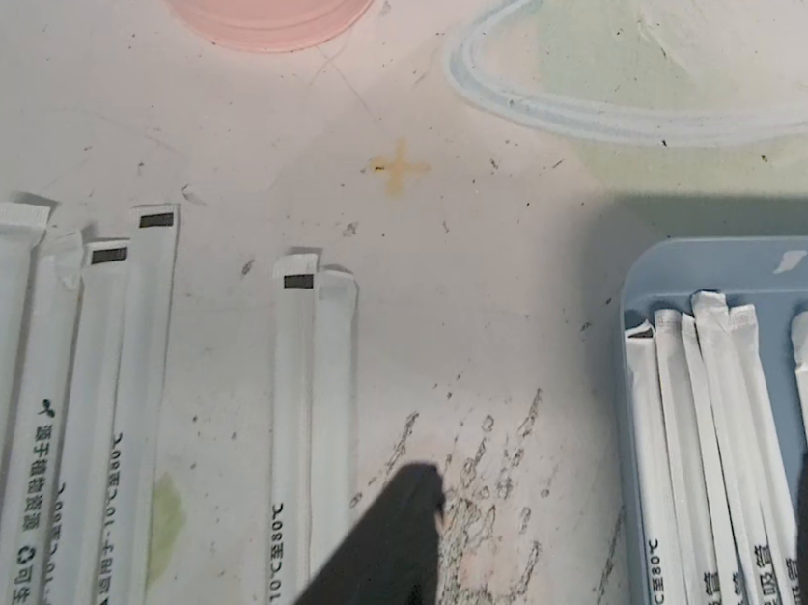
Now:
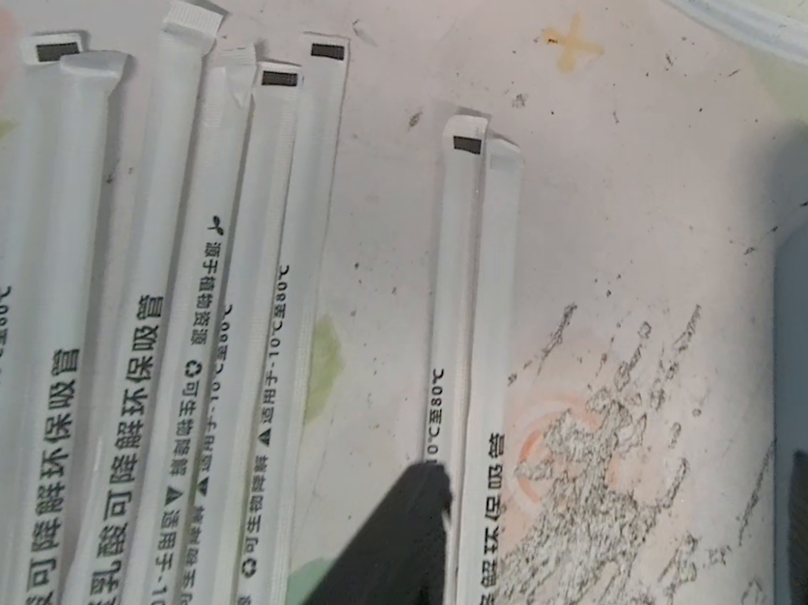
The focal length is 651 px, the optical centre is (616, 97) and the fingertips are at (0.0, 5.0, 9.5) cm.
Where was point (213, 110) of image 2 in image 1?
[43, 298]
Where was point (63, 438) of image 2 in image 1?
out of view
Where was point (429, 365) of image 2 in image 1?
[270, 502]
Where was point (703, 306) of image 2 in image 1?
[543, 388]
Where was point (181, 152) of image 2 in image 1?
[10, 345]
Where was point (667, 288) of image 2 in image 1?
[507, 379]
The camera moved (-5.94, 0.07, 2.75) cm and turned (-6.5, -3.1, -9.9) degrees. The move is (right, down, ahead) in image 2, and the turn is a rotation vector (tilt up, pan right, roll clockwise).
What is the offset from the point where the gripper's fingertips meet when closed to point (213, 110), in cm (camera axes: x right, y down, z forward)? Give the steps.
Same point in image 1: (43, 298)
Lens distortion: small
Without the rotation = (43, 298) rotated by (6.5, 3.1, 9.9) degrees = (95, 122)
Shift in x = 95 - 213 = -118 px
Pixels from centre = 95 - 616 = -521 px
Depth = (focal length · move right - pixels from centre · move ahead) / shift = (651 · (-5.94) - (-521) · 2.75) / (-118) = (-3866.94 - (-1432.75)) / (-118) = -2434.19 / (-118) = 20.6 cm
Right of the camera = (x - centre x) · depth / focal length = (213 - 616) · 20.6 / 651 = -12.8 cm
Down from the camera = (y - centre y) · depth / focal length = (110 - 97) · 20.6 / 651 = 0.4 cm
From the fingertips = (right, down, depth) - fingertips = (-12.8, 0.4, 20.6) - (0.0, 5.0, 9.5) = (-12.8, -4.6, 11.1) cm
If I closed now, would that point be between the fingertips? no
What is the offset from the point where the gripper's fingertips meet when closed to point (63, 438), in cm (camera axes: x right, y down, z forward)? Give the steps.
Same point in image 1: out of view, so can't triangulate
Depth by eye ≈ 17.0 cm
Right of the camera ≈ -14.5 cm
Down from the camera ≈ 8.3 cm
From the fingertips = (right, down, depth) - fingertips = (-14.5, 8.3, 17.0) - (0.0, 5.0, 9.5) = (-14.5, 3.3, 7.5) cm
If I closed now, would that point be between the fingertips? no
